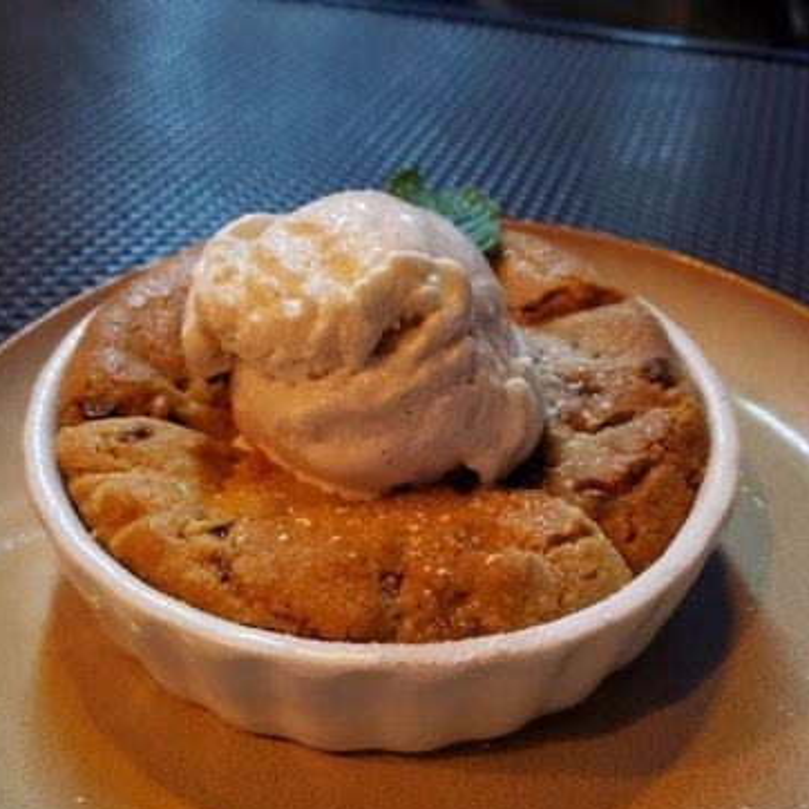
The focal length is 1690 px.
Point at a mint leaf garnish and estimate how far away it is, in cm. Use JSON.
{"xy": [452, 206], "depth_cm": 37.1}
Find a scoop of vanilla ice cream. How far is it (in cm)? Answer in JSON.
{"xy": [365, 345], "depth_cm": 29.5}
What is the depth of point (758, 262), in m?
0.469
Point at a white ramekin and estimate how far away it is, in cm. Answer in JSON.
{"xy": [374, 673], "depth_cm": 28.2}
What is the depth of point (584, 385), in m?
0.334
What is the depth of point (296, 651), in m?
0.283
